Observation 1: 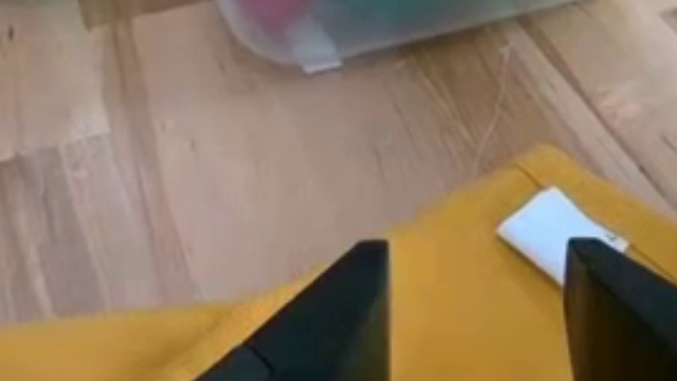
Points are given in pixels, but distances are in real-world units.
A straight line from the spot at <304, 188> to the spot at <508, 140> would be 0.06 meters long.
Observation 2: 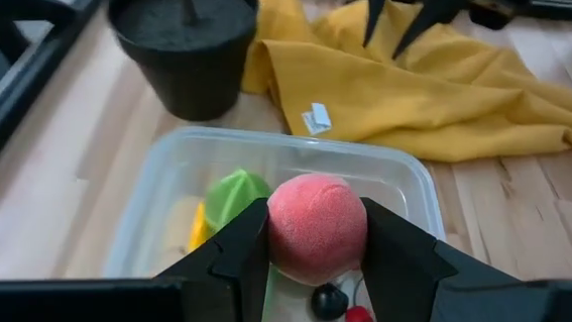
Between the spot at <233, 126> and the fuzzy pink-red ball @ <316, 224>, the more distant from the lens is the spot at <233, 126>.
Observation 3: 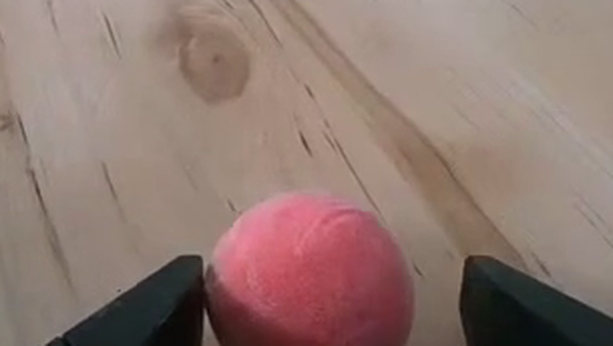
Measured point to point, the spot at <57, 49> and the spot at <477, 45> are 0.11 meters apart.
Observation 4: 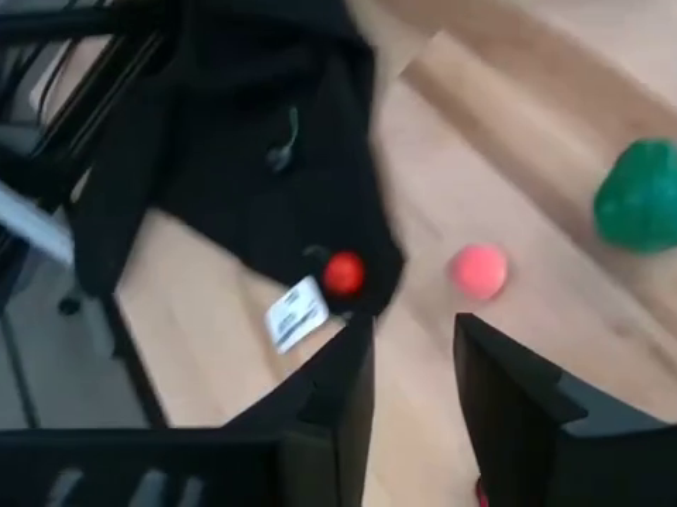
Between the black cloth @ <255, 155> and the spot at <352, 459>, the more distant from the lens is the black cloth @ <255, 155>.
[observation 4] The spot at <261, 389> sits 0.34 meters from the camera.
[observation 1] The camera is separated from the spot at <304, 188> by 0.22 meters.
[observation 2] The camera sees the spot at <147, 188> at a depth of 0.19 meters.
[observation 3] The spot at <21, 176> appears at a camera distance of 0.13 meters.
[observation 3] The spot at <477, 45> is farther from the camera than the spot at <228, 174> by 0.03 meters.
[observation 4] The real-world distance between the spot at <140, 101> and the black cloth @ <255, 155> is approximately 0.13 meters.
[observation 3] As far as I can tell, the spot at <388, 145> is 0.14 meters from the camera.
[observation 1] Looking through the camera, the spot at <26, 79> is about 0.25 meters away.
